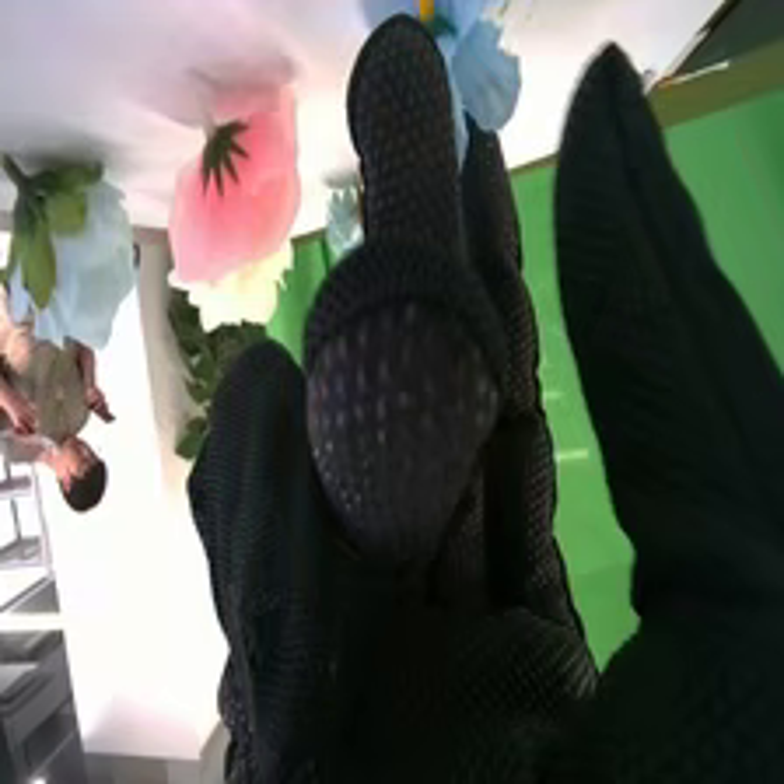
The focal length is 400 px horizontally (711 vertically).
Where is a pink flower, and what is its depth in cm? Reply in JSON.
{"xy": [236, 204], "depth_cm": 12.7}
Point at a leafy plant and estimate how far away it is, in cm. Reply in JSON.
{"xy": [208, 358], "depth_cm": 276.5}
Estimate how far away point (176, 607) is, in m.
2.783
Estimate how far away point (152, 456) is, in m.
2.675
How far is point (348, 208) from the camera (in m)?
0.250
